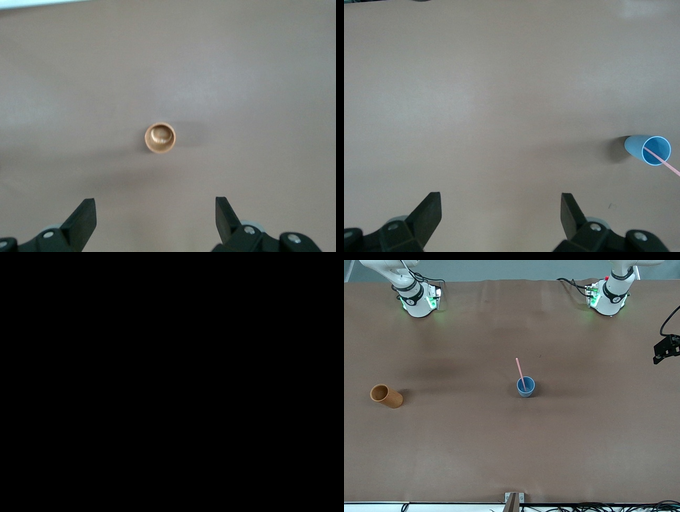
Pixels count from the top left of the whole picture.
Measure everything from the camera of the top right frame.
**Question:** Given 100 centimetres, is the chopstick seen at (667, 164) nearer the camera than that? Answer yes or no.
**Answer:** Yes.

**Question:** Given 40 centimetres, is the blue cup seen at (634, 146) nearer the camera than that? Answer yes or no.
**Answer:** No.

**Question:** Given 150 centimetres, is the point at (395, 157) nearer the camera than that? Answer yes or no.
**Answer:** Yes.

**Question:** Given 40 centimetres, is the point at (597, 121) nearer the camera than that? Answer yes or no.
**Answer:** No.

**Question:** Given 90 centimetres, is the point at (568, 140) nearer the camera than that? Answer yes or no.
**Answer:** Yes.

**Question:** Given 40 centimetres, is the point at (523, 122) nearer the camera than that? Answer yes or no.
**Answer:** No.

